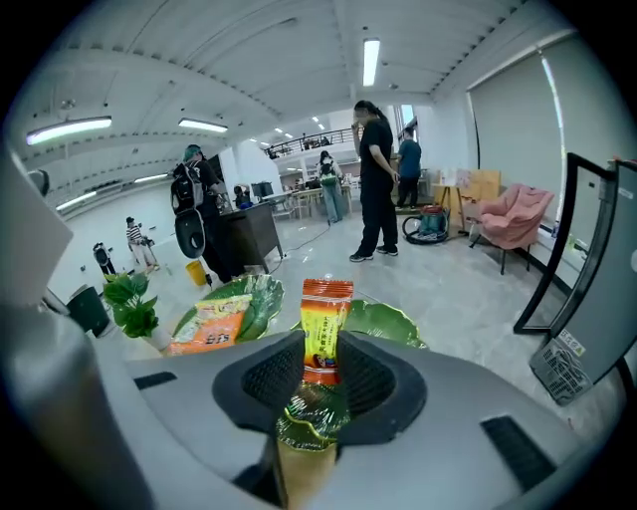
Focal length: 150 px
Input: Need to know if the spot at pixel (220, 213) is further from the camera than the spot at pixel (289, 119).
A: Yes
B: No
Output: B
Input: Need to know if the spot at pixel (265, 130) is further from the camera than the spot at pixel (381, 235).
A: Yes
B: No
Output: A
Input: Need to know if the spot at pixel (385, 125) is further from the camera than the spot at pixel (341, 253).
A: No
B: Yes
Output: A
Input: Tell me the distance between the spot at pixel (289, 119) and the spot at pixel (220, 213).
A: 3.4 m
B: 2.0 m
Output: A
